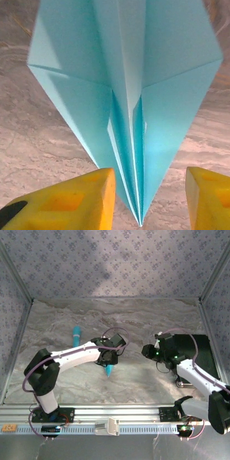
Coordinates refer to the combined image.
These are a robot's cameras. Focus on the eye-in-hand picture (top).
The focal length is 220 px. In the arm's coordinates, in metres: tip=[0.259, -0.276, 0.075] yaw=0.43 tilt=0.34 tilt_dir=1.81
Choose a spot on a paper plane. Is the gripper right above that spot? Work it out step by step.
Paper plane: pixel (127, 64)
Where the gripper would land: (145, 149)
Error right in the image ≈ -0.009 m
Error up in the image ≈ 0.049 m
Image right, in the arm's axes = (cos(yaw), sin(yaw)) = (cos(0.43), sin(0.43)) = (0.909, 0.417)
Image up, in the arm's axes = (-sin(yaw), cos(yaw)) = (-0.417, 0.909)
Move = error right * image right + error up * image up = -0.009 * (0.909, 0.417) + 0.049 * (-0.417, 0.909) = (-0.029, 0.041) m
Goal = tip + move = (0.259, -0.276) + (-0.029, 0.041) = (0.230, -0.235) m
Distance to move = sqrt((-0.029)^2 + 0.041^2) = 0.050 m
Lined up (within 0.02 m)? 0.050 >= 0.02, so no
